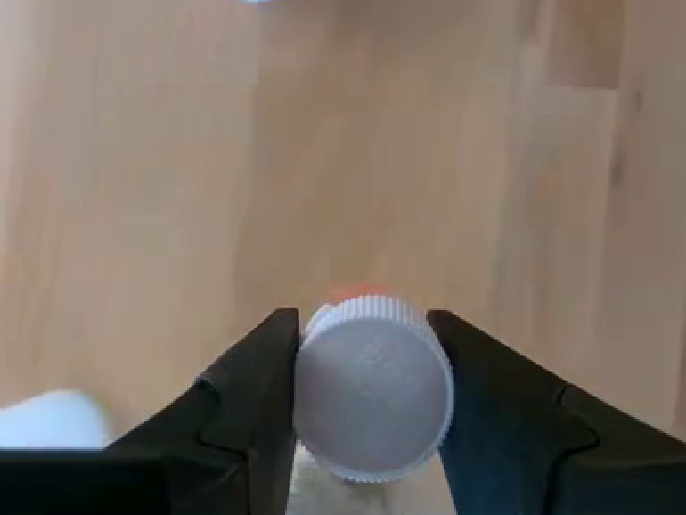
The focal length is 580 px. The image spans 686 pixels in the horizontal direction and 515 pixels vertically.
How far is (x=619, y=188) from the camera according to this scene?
0.31 meters

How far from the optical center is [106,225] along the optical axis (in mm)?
189

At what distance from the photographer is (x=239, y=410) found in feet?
0.22

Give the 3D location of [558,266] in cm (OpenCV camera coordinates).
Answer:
(11.4, 0.5, 31.2)

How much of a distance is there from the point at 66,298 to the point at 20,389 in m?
0.04

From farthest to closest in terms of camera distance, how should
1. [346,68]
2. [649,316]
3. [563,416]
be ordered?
[649,316], [346,68], [563,416]

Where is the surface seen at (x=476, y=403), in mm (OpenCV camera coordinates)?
(19, 20, 82)

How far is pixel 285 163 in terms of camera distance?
180 mm

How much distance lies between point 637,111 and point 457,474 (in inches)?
10.95

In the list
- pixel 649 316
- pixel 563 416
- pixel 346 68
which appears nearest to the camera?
pixel 563 416

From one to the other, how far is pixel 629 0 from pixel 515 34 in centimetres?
18.3

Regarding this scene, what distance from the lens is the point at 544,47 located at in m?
0.31

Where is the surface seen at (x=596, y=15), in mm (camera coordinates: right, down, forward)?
(135, -130, 309)

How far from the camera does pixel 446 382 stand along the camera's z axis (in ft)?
0.29

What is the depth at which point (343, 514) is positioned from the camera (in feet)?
0.59

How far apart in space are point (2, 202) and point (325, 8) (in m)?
0.13

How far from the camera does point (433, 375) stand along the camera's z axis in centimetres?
8.7

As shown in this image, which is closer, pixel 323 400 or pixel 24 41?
pixel 323 400

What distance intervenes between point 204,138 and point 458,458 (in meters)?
0.13

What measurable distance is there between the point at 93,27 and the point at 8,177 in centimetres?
5.9

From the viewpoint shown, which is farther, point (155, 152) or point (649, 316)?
point (649, 316)

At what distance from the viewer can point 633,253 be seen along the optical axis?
1.006 feet
